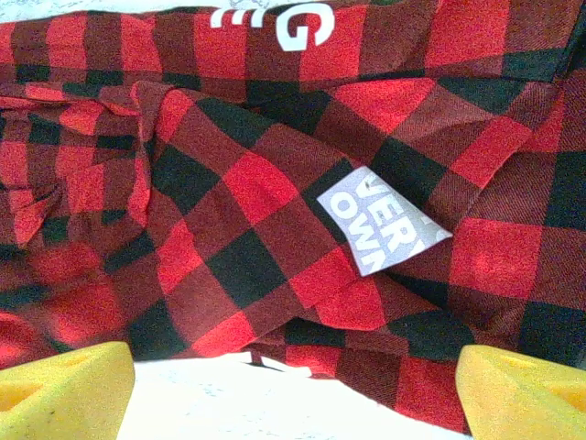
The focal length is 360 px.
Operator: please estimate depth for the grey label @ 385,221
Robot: Approx. 199 mm
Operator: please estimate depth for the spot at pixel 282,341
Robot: Approx. 232 mm
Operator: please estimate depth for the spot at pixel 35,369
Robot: Approx. 74 mm
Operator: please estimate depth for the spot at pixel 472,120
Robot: Approx. 188 mm
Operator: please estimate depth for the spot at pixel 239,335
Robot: Approx. 229 mm
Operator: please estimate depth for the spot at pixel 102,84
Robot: Approx. 281 mm
